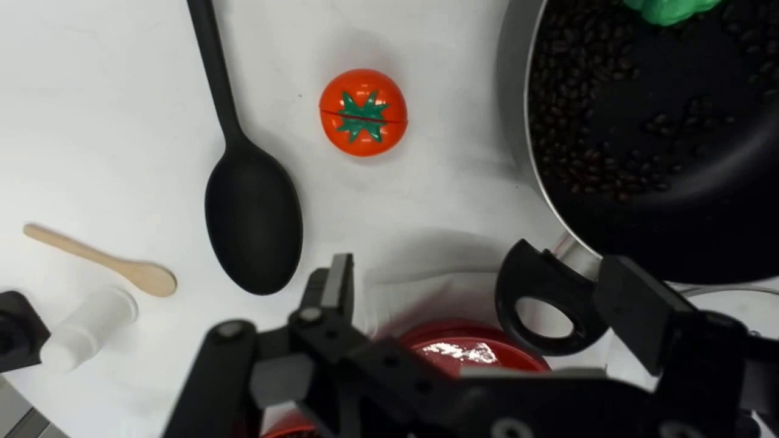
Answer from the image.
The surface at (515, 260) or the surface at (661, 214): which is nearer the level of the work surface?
The surface at (661, 214).

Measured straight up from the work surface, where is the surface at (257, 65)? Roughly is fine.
0 in.

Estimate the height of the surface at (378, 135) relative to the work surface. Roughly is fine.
2 in.

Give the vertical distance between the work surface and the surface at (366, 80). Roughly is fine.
2 in.

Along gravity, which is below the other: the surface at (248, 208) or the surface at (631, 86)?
The surface at (631, 86).

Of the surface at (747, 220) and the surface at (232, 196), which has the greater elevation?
The surface at (747, 220).

